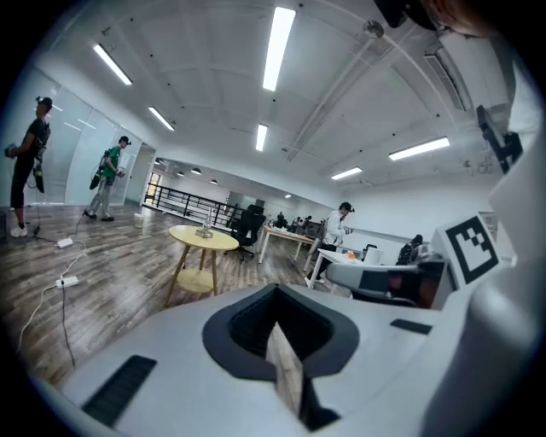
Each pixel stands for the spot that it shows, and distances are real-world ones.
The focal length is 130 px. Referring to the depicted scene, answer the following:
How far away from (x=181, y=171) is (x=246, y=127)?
12.605 feet

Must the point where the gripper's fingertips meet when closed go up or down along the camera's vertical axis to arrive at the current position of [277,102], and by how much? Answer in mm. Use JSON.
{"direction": "up", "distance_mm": 2841}

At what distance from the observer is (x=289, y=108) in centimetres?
253.3

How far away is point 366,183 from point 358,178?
347 mm

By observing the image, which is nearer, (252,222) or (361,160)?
(252,222)

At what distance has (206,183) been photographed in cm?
541.9

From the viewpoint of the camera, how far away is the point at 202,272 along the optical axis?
3.967ft

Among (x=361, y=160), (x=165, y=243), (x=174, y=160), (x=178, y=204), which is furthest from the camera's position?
(x=178, y=204)

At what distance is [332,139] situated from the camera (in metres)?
3.029

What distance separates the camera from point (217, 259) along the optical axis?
2224 millimetres

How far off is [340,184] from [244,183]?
14.200ft

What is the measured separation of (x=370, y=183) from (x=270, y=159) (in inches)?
151.61

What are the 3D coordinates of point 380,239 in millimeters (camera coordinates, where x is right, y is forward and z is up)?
(3236, 3314, -612)

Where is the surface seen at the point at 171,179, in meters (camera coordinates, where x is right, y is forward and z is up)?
(-4.900, 5.012, 1.901)

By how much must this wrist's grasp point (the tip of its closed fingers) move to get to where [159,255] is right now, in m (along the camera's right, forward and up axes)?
(-1.776, 1.423, -0.497)

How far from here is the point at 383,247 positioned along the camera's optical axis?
10.303 ft

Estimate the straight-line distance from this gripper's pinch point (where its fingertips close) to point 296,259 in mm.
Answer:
3810

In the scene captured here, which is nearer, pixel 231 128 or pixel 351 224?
pixel 231 128

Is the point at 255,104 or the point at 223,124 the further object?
the point at 223,124

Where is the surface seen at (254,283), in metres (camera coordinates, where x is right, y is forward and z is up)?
(-0.310, 1.815, -0.972)

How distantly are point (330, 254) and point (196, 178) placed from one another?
20.230 ft

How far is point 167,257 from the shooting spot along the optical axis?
160.9cm

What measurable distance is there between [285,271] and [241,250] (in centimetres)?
106.9

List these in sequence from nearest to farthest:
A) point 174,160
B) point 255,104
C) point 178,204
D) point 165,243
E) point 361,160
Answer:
point 165,243, point 255,104, point 361,160, point 174,160, point 178,204

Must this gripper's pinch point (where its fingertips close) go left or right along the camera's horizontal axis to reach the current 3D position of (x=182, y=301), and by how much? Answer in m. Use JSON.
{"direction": "left", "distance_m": 0.929}

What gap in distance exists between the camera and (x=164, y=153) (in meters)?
3.832

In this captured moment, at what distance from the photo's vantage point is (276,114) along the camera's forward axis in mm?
2846
